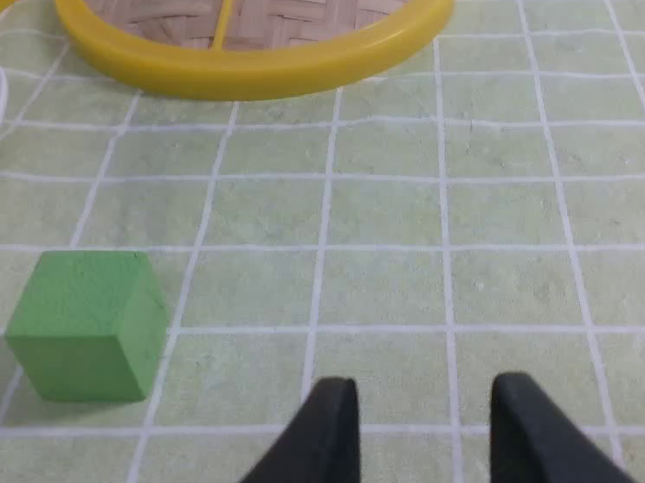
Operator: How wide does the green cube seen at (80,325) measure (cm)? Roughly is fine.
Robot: 5 cm.
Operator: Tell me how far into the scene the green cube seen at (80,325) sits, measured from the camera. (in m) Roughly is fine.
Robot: 0.22 m.
